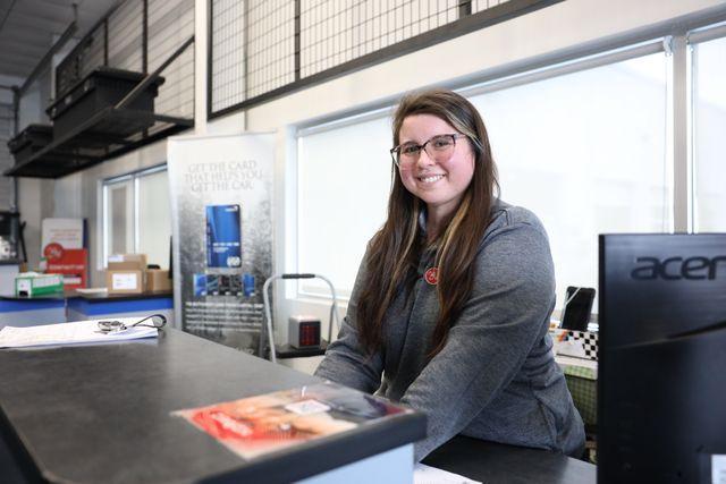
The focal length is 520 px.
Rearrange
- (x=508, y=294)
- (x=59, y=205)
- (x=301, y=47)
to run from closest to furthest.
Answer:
(x=508, y=294)
(x=301, y=47)
(x=59, y=205)

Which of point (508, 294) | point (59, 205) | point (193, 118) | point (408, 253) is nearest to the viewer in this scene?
point (508, 294)

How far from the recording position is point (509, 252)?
106 centimetres

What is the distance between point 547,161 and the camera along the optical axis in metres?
2.42

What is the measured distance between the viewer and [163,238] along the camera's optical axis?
5770mm

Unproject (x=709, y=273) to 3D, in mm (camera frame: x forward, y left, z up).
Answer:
(493, -327, -30)

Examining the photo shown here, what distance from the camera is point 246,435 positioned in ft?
1.38

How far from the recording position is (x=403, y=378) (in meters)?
1.21

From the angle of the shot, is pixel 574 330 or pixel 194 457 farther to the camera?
pixel 574 330

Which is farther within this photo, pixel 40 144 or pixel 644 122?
pixel 40 144

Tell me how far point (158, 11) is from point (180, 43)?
0.67 metres

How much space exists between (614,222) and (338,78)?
71.8 inches

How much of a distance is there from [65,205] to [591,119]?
7525 mm

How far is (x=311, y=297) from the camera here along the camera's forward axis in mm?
3719

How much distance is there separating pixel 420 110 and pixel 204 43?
3371 millimetres

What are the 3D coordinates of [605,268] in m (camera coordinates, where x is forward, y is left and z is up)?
(0.50, -0.23, -0.02)

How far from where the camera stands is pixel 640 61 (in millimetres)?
2078

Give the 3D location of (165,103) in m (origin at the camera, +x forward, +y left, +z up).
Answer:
(5.46, 2.07, 1.45)

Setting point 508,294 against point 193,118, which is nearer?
point 508,294

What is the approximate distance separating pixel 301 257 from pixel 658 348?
340 centimetres

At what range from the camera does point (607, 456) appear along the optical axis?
506 mm

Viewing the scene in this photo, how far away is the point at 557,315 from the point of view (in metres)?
2.27

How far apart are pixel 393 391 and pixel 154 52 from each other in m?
5.46
